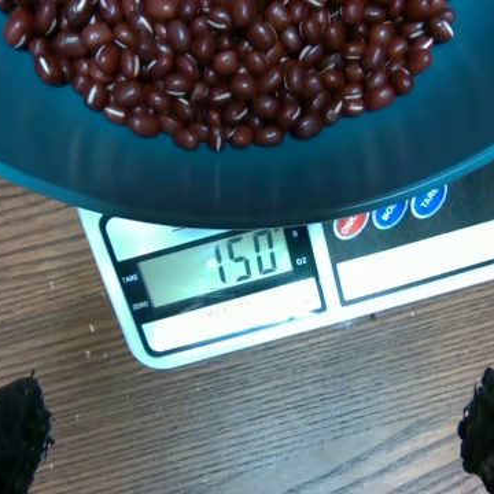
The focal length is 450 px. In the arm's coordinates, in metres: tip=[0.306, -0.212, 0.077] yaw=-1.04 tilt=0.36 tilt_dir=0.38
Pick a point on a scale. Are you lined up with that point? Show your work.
Scale: pixel (217, 290)
Where the gripper would land: (252, 321)
Error right in the picture: about -0.013 m
Error up in the picture: about 0.012 m
Picture right, in the arm's axes = (cos(yaw), sin(yaw)) = (cos(-1.04), sin(-1.04)) = (0.506, -0.862)
Picture up, in the arm's axes = (-sin(yaw), cos(yaw)) = (0.862, 0.506)
Move = error right * picture right + error up * picture up = -0.013 * (0.506, -0.862) + 0.012 * (0.862, 0.506) = (0.004, 0.017) m
Target = tip + move = (0.306, -0.212) + (0.004, 0.017) = (0.310, -0.195) m
Distance to move = sqrt(0.004^2 + 0.017^2) = 0.017 m
Lined up (within 0.02 m)? 0.017 < 0.02, so yes
